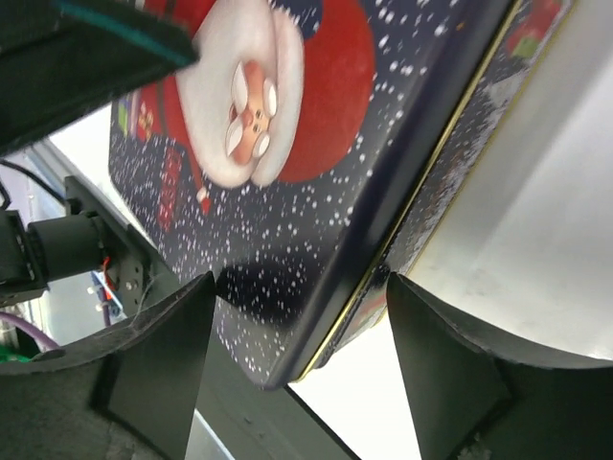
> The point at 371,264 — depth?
4.4 inches
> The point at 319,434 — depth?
9.2 inches
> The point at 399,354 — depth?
5.2 inches
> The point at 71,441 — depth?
2.4 inches
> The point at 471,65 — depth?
3.2 inches
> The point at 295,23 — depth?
4.0 inches
